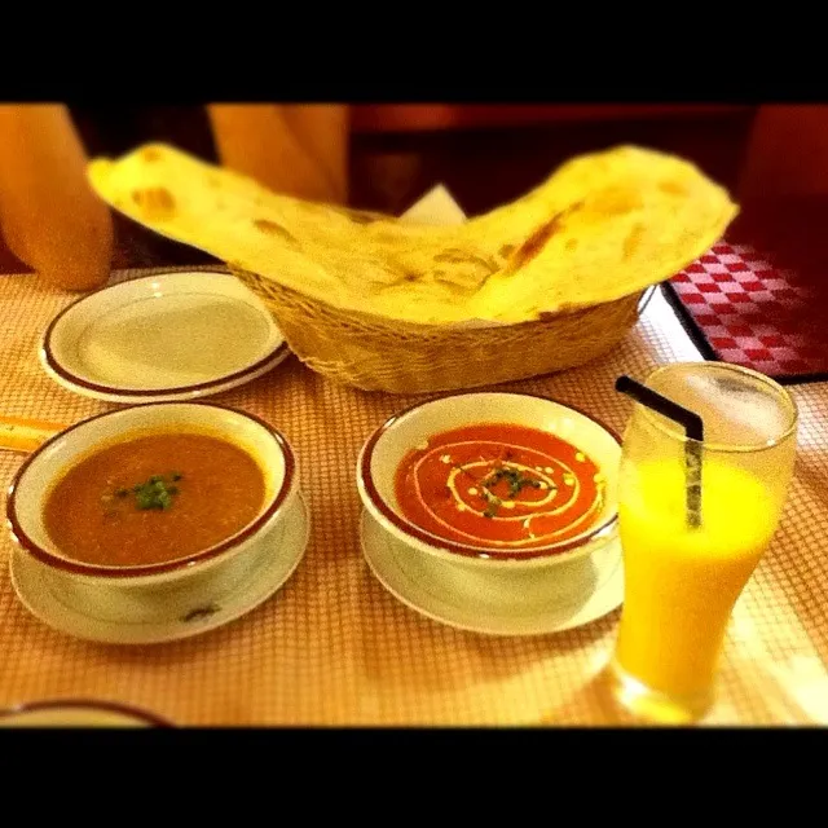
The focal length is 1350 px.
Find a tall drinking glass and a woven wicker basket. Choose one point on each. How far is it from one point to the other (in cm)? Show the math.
Tall drinking glass: at (688, 551), depth ≈ 63.6 cm
Woven wicker basket: at (436, 346), depth ≈ 77.1 cm
Difference across the image ≈ 15.6 cm
Depth difference = 77.1 - 63.6 = 13.5 cm
Distance = √(difference across the image² + depth difference²) = √(15.6² + 13.5²) = 20.6 cm
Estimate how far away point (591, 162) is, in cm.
54.2
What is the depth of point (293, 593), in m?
0.68
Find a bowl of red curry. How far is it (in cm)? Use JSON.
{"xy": [152, 506], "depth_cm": 69.0}
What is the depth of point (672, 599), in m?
0.64
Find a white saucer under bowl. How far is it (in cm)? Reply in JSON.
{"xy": [175, 615], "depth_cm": 66.4}
